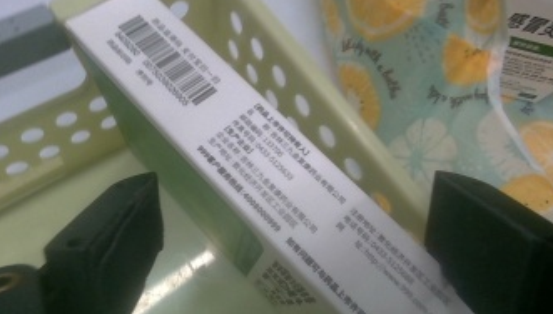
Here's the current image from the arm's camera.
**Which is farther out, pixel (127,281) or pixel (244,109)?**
Of pixel (127,281) and pixel (244,109), the one with the larger depth is pixel (244,109).

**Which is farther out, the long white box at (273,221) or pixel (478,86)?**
Of the long white box at (273,221) and pixel (478,86), the one with the larger depth is pixel (478,86).

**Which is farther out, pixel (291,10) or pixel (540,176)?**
Of pixel (291,10) and pixel (540,176), the one with the larger depth is pixel (291,10).

